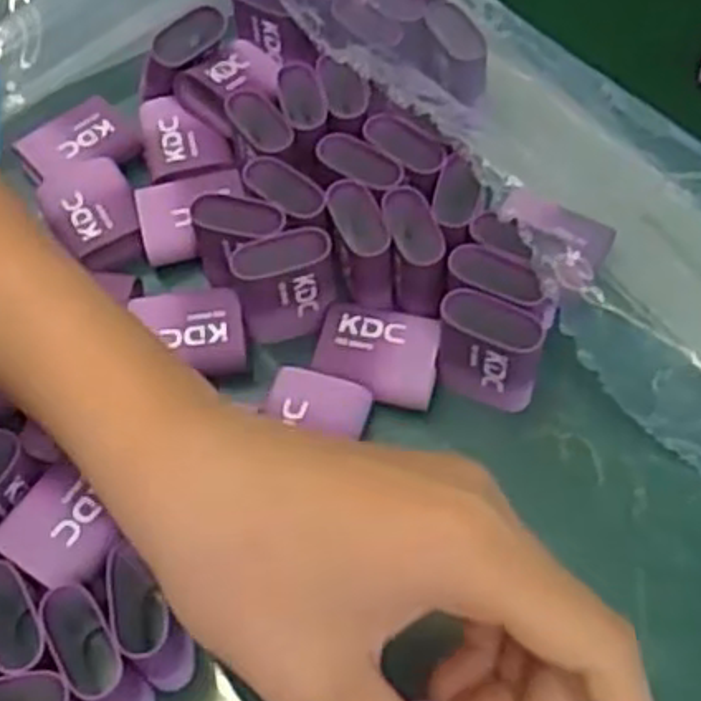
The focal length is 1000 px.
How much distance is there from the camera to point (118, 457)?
231 mm

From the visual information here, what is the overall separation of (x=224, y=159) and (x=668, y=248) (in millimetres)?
175

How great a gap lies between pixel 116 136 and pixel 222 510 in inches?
8.98

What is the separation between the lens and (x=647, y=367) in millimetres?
324

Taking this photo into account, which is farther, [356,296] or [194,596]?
[356,296]

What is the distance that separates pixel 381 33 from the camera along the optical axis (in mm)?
389

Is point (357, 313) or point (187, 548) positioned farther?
point (357, 313)

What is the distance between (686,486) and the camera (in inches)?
13.04

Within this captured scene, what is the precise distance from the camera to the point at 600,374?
33.1 cm

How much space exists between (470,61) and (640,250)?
9.7cm

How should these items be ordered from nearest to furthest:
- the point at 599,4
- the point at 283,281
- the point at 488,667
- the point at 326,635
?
the point at 326,635 < the point at 488,667 < the point at 283,281 < the point at 599,4

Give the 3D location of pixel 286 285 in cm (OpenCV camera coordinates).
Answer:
(-2.2, -2.2, 34.1)

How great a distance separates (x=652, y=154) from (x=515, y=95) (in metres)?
0.080

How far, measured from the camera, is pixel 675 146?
1.222 feet

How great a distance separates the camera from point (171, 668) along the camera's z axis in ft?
0.958

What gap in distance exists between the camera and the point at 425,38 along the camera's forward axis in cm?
39.1

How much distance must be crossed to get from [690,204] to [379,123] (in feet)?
0.398

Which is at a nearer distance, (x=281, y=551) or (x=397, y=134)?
(x=281, y=551)

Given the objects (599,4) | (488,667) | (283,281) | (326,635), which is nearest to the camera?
(326,635)

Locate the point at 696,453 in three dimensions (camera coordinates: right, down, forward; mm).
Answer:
(115, 34, 331)

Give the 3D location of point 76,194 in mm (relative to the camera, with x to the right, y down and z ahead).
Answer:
(-106, -60, 389)

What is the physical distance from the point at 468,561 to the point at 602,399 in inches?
5.82

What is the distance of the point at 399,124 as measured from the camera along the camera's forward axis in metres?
0.368
